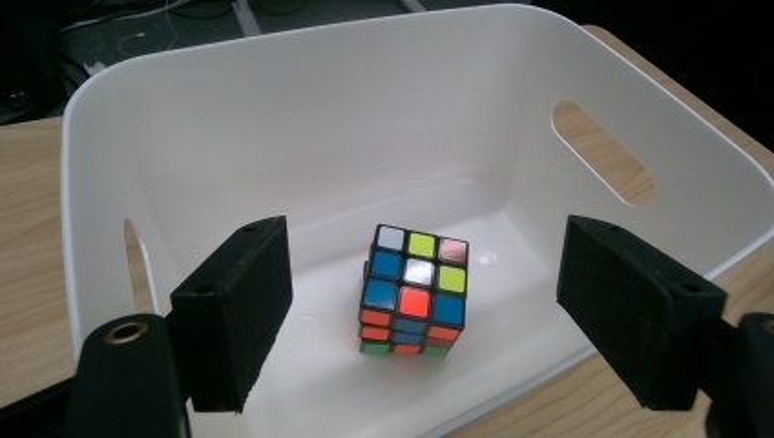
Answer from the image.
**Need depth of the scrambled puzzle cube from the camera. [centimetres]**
21.8

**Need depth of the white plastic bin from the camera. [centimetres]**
25.0

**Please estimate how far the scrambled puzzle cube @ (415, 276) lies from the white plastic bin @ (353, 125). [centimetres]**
10.3

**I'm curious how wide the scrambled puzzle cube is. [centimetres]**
5.7

